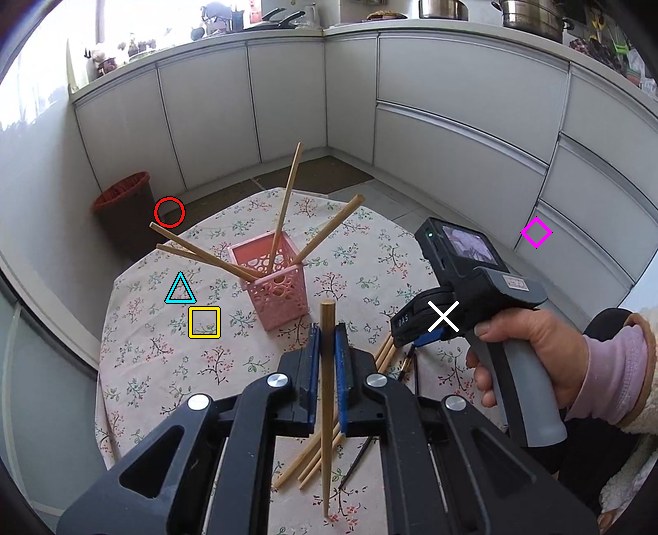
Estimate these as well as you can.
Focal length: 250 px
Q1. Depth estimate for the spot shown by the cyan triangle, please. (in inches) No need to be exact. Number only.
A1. 15

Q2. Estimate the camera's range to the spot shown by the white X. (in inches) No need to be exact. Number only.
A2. 7

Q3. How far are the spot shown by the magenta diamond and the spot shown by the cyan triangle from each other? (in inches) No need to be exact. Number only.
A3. 37

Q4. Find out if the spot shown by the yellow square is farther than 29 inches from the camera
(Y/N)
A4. N

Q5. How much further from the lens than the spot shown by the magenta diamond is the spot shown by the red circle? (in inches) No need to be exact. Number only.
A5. 18

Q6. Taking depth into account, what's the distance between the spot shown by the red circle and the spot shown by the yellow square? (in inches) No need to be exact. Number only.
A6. 39

